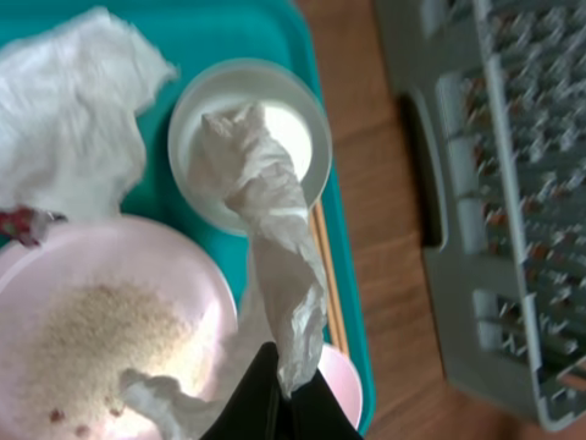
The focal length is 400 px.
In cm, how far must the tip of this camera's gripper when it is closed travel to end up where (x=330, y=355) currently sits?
23.2

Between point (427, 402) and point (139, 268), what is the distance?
1.090ft

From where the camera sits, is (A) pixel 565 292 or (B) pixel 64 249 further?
(A) pixel 565 292

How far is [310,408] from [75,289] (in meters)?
0.26

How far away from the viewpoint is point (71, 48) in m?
0.24

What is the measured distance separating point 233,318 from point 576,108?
0.42 meters

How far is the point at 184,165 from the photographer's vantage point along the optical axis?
0.868 feet

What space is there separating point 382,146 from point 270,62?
0.13 m

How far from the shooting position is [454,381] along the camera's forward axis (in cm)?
42.1

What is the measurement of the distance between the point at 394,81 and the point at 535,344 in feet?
0.84

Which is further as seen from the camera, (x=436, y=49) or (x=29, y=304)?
(x=436, y=49)

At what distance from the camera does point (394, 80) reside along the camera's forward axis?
0.37 m

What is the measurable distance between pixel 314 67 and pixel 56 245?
234 millimetres

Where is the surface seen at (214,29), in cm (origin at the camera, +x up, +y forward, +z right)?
(14.8, 30.8, -6.2)

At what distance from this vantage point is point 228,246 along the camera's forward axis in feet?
1.05

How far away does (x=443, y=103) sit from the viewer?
0.33m

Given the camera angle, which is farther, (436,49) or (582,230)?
(582,230)

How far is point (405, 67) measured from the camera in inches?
13.94

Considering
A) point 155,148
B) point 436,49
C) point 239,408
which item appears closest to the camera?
point 239,408

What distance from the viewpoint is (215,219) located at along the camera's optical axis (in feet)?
0.90

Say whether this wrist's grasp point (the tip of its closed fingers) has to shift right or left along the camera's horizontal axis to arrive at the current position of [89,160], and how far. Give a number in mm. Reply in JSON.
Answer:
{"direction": "left", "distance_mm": 126}

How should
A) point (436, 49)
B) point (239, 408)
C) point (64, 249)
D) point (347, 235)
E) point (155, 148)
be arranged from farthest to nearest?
point (347, 235), point (436, 49), point (155, 148), point (64, 249), point (239, 408)

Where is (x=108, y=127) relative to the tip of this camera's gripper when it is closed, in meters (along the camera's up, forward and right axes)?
(0.092, 0.151, -0.113)

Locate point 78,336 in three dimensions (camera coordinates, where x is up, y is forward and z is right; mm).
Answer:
(-82, 275, -151)

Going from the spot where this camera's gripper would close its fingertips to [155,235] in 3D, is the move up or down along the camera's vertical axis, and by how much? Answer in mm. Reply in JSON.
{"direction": "up", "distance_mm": 23}

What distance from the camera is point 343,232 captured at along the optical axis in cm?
35.0

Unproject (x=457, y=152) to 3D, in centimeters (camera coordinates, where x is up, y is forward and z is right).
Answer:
(5.7, 33.6, 13.8)
